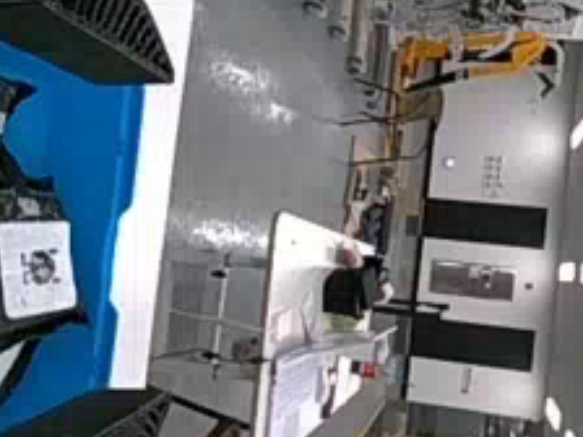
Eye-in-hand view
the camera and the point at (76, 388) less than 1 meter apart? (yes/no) Yes
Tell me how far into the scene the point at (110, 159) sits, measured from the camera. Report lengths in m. Looks like 0.491 meters.
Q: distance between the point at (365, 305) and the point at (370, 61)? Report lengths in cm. Approximately 388.0 centimeters.
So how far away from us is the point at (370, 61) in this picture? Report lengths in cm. Approximately 510.9 centimeters.
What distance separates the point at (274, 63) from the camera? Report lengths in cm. Approximately 322.0 centimeters.
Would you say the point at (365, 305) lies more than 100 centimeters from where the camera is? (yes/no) Yes
